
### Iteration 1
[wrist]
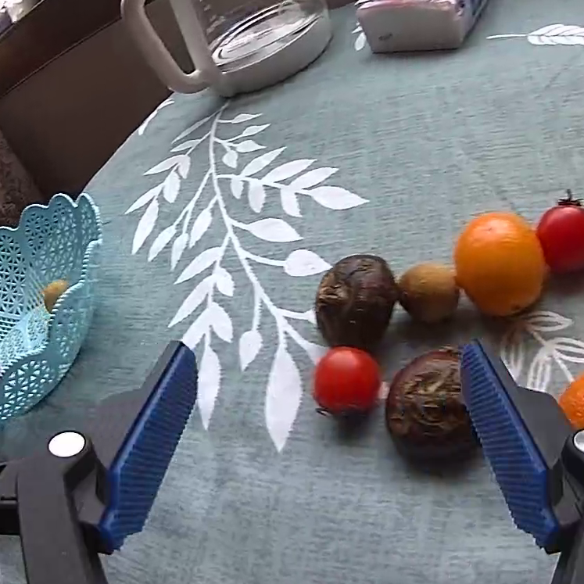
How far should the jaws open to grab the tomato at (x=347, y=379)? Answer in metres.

0.027 m


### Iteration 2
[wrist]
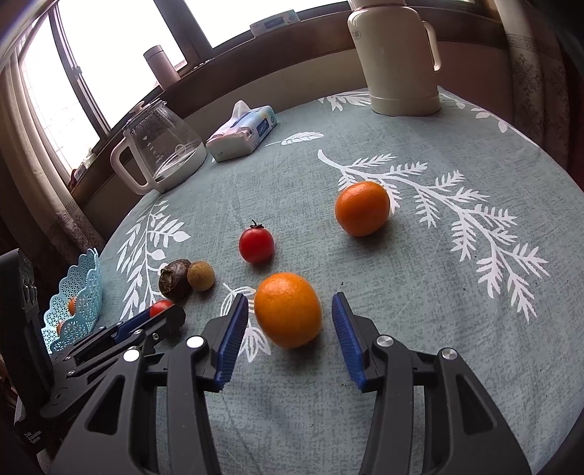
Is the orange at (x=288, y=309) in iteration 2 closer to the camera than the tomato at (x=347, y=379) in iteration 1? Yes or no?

Yes

